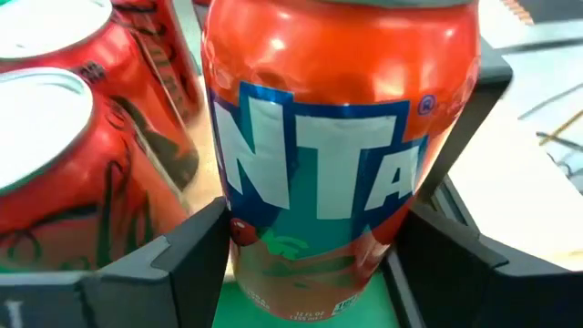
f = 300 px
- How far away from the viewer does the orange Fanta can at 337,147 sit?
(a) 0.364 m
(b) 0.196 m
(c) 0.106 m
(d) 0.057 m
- d
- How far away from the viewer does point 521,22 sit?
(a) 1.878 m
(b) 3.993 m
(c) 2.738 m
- a
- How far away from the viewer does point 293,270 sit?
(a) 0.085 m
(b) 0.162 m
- a
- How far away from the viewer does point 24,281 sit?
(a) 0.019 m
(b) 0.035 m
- b
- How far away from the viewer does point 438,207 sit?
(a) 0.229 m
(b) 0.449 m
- a
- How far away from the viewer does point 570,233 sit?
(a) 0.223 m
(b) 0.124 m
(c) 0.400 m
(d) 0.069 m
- a
